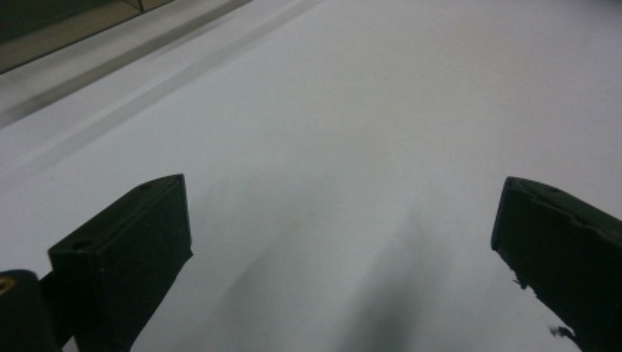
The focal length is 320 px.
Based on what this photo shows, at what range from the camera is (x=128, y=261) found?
62 millimetres

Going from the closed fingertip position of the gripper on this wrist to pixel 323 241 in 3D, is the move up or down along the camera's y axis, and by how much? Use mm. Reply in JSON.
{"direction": "down", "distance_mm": 20}

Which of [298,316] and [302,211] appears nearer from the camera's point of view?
[298,316]

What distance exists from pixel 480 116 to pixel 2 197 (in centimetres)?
24.1

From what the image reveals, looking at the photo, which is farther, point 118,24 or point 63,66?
point 118,24

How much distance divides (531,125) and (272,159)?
0.156 metres

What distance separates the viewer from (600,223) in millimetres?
62

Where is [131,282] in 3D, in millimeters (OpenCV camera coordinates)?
(-36, 21, 63)

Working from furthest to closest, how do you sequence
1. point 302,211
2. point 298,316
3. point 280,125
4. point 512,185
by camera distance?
point 280,125 → point 302,211 → point 298,316 → point 512,185

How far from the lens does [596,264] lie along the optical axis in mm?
61

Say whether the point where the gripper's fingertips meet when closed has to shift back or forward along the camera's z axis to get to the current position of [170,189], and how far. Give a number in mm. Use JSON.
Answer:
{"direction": "back", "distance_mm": 36}

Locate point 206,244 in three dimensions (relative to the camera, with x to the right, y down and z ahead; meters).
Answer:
(-0.042, 0.027, 0.128)

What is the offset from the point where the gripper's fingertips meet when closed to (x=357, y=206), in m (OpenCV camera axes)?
(0.011, 0.006, 0.032)

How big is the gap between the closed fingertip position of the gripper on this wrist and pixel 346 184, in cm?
3.9

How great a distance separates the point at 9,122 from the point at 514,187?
0.214 metres

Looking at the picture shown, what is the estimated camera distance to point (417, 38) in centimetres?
23.2

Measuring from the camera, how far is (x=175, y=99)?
174mm

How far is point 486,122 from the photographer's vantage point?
18.6 centimetres

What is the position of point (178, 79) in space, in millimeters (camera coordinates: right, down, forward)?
(-77, -56, 183)

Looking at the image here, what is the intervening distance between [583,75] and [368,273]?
8.89 inches

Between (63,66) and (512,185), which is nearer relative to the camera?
(512,185)

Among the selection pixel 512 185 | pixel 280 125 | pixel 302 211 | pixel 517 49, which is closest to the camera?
pixel 512 185

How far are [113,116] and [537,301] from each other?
21.2cm

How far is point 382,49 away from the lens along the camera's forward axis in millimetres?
220

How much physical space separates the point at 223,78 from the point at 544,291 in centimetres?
17.7

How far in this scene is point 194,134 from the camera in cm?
16.1

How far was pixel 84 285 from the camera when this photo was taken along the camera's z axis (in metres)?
0.055
